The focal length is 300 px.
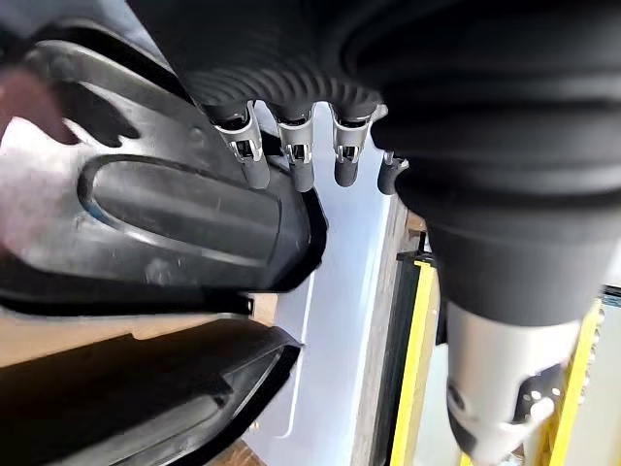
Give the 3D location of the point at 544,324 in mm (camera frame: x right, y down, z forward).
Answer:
(41, 13, 55)

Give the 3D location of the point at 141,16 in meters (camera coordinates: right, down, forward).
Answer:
(-0.038, -0.050, 0.065)

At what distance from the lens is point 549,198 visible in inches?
1.85

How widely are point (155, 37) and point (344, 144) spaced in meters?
0.10

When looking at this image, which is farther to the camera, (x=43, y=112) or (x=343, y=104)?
(x=43, y=112)

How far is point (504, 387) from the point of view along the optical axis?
63mm

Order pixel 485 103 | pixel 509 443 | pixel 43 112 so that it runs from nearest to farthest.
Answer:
pixel 485 103 → pixel 509 443 → pixel 43 112

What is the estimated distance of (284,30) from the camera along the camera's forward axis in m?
0.06

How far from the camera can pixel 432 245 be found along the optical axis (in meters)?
0.07

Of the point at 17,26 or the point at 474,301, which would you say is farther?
the point at 17,26

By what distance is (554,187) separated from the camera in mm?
46

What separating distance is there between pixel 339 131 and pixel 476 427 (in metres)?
0.12

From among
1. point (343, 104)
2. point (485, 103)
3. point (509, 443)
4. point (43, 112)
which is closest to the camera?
point (485, 103)

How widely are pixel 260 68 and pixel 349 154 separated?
0.300 feet

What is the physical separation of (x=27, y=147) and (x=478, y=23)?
191 mm

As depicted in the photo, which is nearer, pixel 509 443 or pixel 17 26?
pixel 509 443

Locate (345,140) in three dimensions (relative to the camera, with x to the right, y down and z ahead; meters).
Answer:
(0.014, -0.054, 0.148)

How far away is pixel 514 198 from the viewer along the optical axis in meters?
0.05

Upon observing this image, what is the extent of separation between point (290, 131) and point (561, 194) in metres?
0.12

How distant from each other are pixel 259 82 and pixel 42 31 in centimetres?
13.6

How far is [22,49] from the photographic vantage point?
0.13 m

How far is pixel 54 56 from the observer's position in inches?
5.62

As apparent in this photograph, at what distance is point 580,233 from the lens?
0.05 meters
